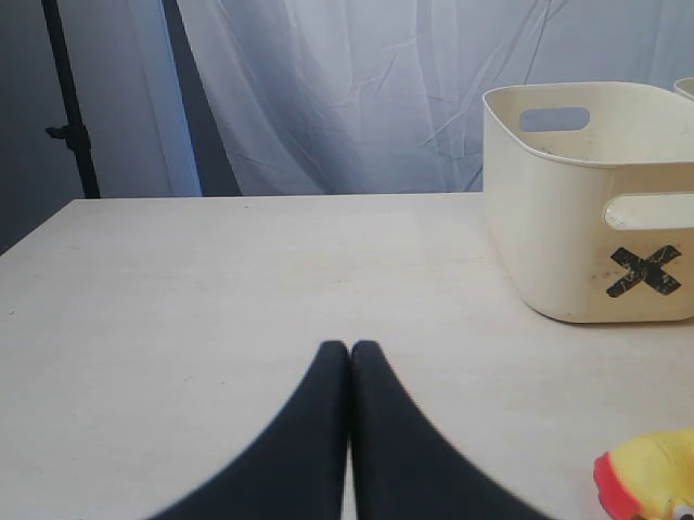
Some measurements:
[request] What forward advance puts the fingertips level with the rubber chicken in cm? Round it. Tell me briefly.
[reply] About 12 cm along the axis.
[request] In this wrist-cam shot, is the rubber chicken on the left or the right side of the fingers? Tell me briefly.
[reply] From what I can see, right.
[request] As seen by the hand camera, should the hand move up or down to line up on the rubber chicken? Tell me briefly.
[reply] Shift down.
